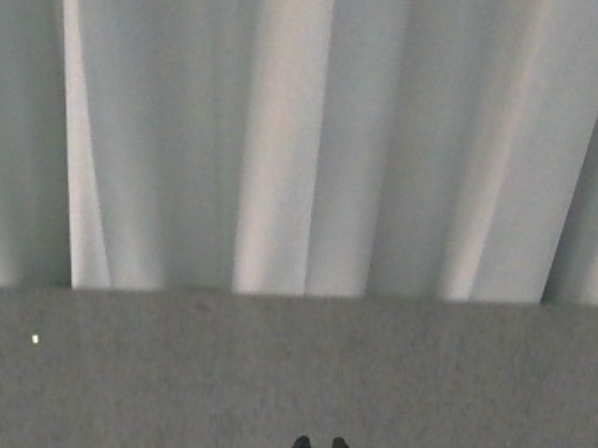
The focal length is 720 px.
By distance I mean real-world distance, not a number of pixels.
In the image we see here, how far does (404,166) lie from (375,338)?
0.15 m

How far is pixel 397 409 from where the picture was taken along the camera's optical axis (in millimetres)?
512

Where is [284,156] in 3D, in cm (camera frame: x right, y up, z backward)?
(-1.2, 5.3, -58.1)

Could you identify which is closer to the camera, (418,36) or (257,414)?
(257,414)

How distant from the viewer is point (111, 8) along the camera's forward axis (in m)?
0.52

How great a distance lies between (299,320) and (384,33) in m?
0.24

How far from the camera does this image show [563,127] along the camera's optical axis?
1.899ft

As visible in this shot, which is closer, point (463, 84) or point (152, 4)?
point (152, 4)

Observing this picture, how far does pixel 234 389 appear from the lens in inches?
20.48

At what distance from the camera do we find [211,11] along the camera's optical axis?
0.56 metres

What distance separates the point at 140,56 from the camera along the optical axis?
0.54 metres

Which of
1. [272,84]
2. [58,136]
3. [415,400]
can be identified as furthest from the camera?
[58,136]

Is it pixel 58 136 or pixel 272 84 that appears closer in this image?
pixel 272 84

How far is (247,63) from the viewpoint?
1.876 feet

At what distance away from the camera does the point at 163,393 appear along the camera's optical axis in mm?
509

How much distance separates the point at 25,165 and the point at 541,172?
429mm

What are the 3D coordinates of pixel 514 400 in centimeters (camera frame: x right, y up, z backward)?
(16.1, -13.2, -53.2)

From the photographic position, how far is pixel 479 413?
1.690 feet

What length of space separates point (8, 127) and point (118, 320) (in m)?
0.18

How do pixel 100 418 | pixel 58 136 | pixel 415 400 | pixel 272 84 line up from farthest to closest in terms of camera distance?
pixel 58 136
pixel 272 84
pixel 415 400
pixel 100 418

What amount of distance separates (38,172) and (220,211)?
0.16 metres

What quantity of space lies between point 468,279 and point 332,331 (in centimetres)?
13.7

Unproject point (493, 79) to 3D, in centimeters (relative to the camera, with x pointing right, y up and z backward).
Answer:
(14.9, 11.0, -58.0)
